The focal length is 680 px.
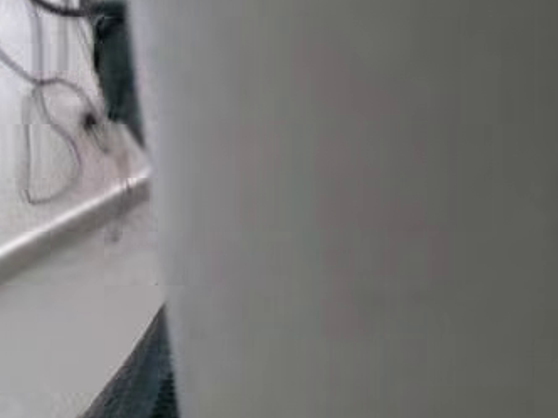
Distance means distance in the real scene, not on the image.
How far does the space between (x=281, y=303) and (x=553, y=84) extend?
2.5 cm

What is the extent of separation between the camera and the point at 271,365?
0.054 metres

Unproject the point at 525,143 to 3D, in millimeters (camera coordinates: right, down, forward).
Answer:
(15, -4, 41)

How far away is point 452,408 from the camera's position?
0.050m

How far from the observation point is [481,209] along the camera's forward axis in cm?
4.3

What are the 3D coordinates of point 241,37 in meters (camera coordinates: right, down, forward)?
(-0.002, -0.011, 0.045)

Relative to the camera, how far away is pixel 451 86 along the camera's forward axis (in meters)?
0.041

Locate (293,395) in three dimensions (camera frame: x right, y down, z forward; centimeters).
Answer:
(0.1, 1.5, 5.4)

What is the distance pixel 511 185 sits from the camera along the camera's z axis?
0.042 m

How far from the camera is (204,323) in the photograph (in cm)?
5.7

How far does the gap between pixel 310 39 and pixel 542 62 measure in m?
0.014

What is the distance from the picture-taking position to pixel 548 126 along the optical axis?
1.59 inches

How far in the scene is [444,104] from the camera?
0.135ft

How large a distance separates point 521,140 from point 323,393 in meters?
0.025

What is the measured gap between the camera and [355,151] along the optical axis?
0.044 metres

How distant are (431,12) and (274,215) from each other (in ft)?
0.058

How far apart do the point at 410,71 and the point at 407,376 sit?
23 mm

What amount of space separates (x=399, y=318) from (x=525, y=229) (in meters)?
0.011
